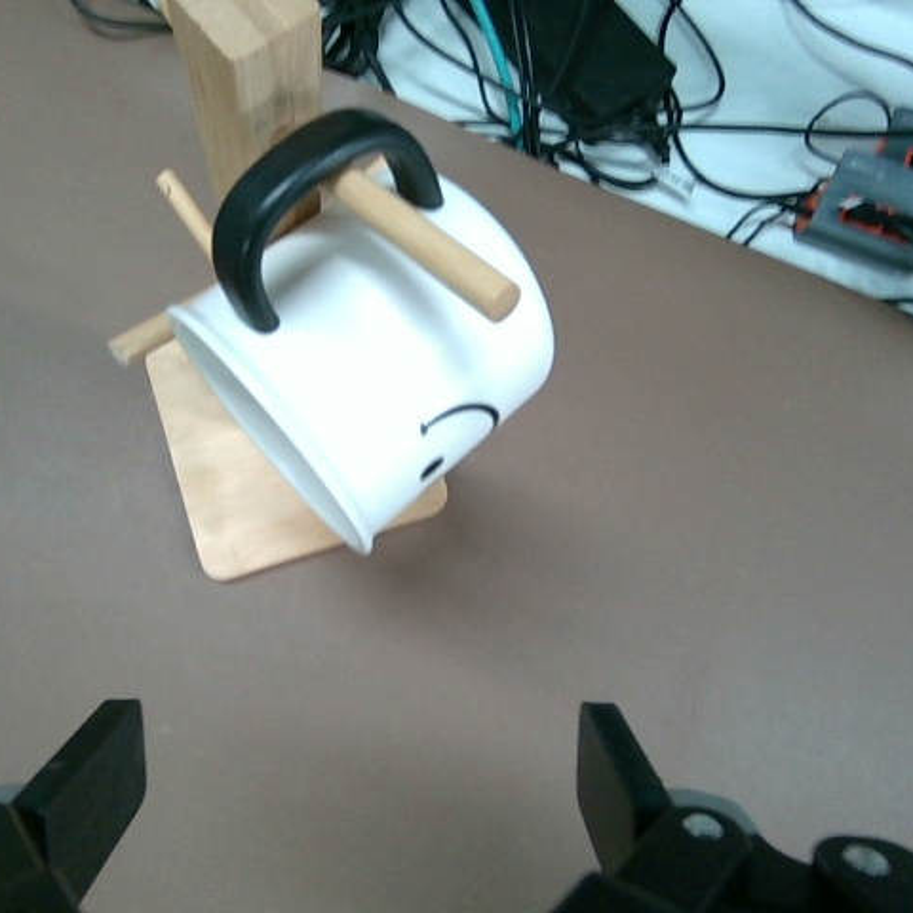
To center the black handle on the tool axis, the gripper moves one centimetre to the left and fourteen centimetres up.
